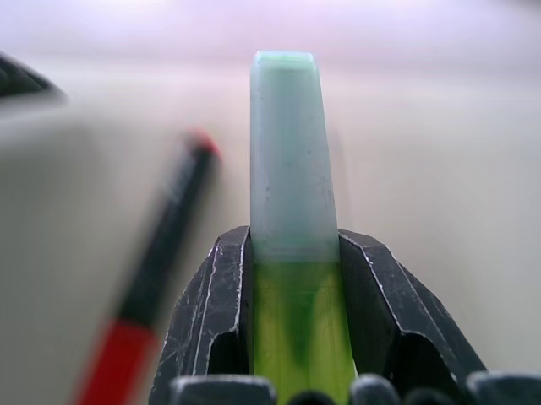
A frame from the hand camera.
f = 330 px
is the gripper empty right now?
no, it's holding something between its jaws.
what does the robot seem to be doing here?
picking up or moving a highlighter
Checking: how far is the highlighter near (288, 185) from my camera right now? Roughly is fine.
9 cm
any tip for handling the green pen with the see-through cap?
grip it firmly but don't squeeze too hard
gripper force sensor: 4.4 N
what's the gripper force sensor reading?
it's reading 4.4 N.
